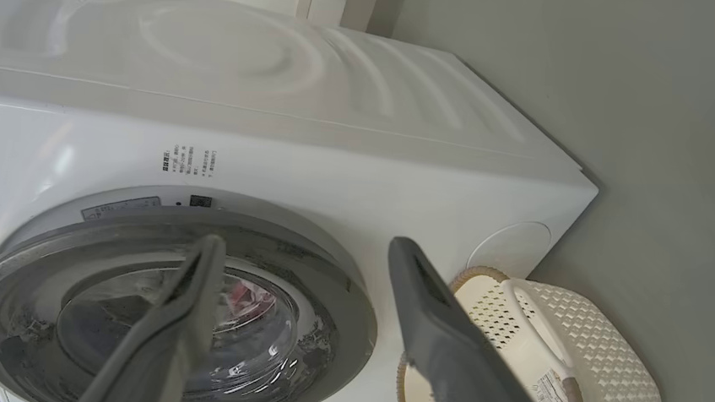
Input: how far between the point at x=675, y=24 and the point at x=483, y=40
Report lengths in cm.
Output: 33.5
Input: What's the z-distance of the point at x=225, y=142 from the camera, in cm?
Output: 35.5
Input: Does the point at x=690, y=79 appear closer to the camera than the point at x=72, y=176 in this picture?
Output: no
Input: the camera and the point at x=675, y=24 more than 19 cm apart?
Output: yes
